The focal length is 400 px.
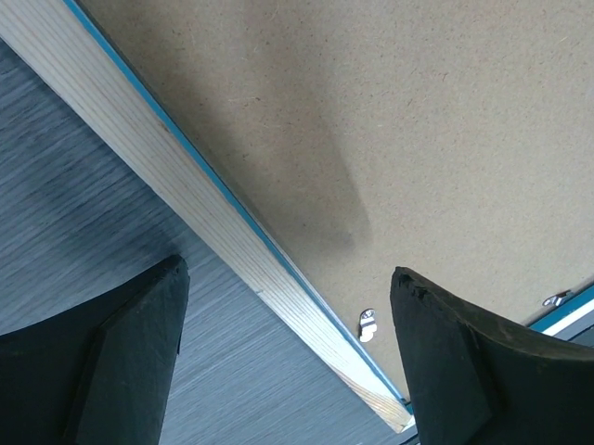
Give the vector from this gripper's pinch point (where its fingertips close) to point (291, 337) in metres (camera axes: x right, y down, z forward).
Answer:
(0.000, 0.039, 0.052)

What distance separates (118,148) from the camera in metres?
0.111

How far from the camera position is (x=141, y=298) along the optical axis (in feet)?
0.347

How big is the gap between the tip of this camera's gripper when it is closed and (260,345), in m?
0.063

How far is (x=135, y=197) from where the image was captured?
12.9 cm

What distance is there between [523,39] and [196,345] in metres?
0.175

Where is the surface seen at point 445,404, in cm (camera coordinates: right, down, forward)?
(3.6, 4.4, 9.6)

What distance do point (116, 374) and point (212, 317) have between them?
8.4 cm

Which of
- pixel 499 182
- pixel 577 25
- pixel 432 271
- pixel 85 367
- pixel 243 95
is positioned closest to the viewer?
pixel 85 367

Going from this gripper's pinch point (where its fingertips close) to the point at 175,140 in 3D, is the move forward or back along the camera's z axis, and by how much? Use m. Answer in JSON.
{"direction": "back", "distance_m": 0.035}

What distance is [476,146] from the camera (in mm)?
158

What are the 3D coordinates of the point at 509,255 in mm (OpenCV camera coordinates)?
(113, 18, 211)

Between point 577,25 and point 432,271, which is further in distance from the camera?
point 432,271

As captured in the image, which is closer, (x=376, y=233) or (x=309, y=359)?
(x=376, y=233)

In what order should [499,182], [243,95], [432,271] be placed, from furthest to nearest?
[432,271], [499,182], [243,95]

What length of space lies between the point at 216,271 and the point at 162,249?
2.4cm

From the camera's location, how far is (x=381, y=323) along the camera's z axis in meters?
0.207

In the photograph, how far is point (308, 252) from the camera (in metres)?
0.163

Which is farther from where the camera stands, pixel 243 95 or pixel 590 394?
pixel 243 95

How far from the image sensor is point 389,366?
0.234 m

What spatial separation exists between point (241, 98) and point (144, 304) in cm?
6.4

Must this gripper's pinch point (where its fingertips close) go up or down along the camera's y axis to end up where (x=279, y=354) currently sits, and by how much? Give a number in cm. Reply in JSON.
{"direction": "down", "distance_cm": 4.9}

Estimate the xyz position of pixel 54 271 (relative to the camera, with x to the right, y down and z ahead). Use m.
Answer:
(-0.081, 0.016, 0.134)

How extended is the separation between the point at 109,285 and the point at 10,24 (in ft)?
0.287

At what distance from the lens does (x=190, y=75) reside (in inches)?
4.32

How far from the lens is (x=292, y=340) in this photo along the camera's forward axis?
20.2cm
